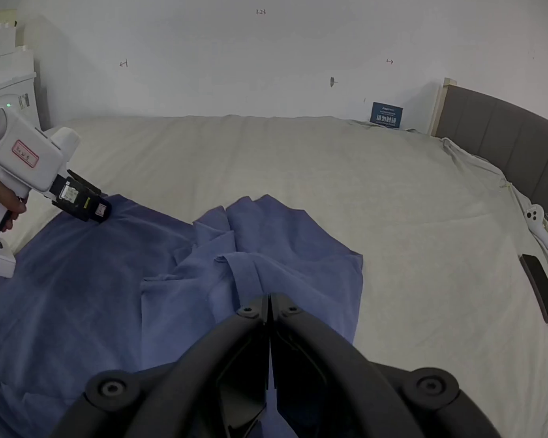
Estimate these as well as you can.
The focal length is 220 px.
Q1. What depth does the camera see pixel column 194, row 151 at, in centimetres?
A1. 48.9

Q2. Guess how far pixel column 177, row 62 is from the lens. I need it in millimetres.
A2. 752

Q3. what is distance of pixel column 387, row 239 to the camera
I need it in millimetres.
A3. 299

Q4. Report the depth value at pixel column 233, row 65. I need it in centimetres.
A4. 78.7

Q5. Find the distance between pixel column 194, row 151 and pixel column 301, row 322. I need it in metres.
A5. 0.494

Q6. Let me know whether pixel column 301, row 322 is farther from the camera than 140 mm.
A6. No.

